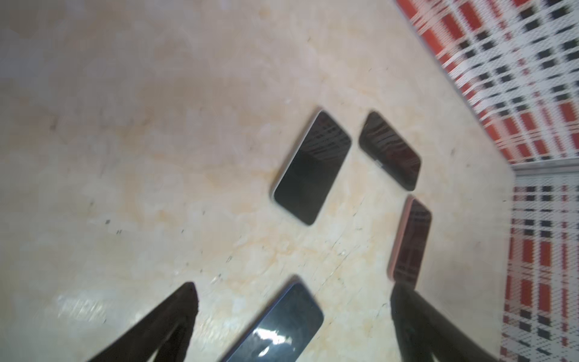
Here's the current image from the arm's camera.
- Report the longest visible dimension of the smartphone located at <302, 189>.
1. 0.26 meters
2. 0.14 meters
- 2
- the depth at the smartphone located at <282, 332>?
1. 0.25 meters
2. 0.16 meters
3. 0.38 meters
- 1
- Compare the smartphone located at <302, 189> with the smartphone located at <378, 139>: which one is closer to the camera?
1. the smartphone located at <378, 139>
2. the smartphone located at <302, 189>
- 2
